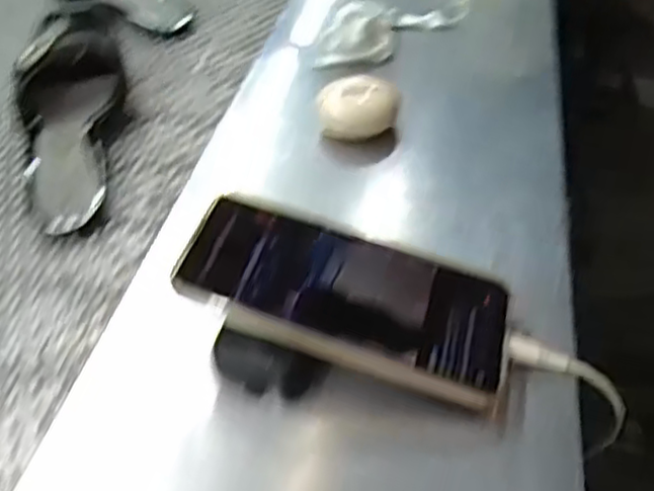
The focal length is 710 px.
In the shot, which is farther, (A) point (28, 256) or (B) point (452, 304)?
(A) point (28, 256)

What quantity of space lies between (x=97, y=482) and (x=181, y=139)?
0.30m

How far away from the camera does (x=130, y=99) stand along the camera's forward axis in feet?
1.93

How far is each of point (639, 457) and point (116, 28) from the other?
0.73m

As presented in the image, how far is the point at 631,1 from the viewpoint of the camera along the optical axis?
112.2 cm

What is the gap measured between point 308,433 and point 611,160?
1.86m

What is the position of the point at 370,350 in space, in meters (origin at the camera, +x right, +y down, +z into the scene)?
(0.020, 0.049, 0.333)

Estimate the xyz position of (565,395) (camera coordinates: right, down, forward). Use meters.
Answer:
(0.115, 0.072, 0.345)

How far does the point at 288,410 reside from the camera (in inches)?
13.48

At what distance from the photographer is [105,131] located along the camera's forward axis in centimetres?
56.8

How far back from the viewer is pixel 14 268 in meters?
0.46

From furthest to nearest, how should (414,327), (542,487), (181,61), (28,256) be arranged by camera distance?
(181,61)
(28,256)
(414,327)
(542,487)

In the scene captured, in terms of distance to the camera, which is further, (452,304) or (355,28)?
(355,28)

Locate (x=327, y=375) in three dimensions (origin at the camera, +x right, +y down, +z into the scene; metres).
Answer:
(0.000, 0.062, 0.342)

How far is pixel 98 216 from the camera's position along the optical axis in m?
0.49

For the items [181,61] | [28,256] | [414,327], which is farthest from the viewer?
[181,61]

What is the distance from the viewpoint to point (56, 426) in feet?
1.20

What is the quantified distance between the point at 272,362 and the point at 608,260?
1828 mm

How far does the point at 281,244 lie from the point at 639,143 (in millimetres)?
1858

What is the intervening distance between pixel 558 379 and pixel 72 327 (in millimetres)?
274

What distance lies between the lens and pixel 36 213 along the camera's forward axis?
0.48 meters

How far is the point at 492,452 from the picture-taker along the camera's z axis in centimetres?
32.0

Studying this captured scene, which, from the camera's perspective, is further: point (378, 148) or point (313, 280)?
point (378, 148)
